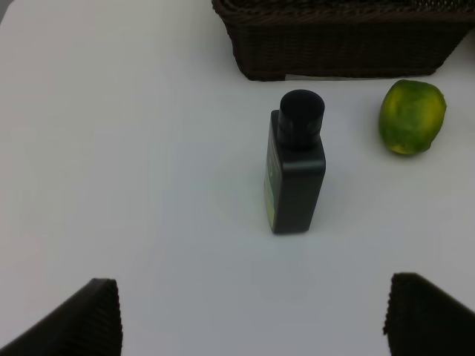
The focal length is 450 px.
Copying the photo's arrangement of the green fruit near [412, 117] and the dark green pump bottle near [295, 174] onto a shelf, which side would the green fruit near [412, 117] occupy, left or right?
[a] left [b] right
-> [b]
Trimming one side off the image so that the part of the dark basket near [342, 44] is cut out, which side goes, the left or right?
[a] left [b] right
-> [b]
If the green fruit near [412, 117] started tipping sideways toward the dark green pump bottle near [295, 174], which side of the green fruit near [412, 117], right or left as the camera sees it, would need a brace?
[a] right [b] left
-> [b]
